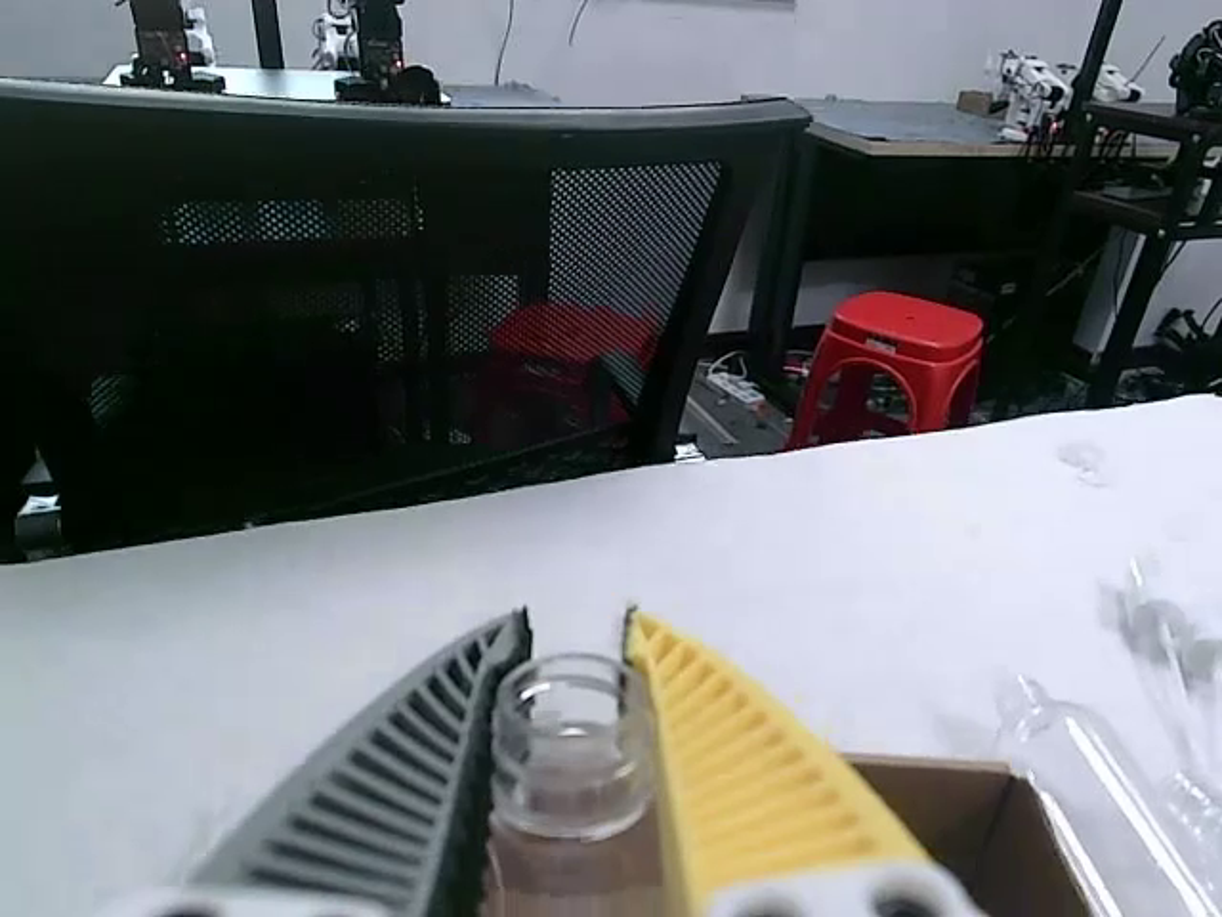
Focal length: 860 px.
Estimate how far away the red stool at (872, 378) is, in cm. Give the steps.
Real size ≈ 30.4 cm
Edges: (812, 364), (972, 401)
Size in pixels = √((972 - 812)² + (401 - 364)²) = 164 px
Depth = focal length × real size / size in pixels = 860 × 30.4 / 164 = 159.4 cm
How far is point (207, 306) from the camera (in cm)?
48.4
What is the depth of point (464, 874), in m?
0.09
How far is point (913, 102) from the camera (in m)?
2.15
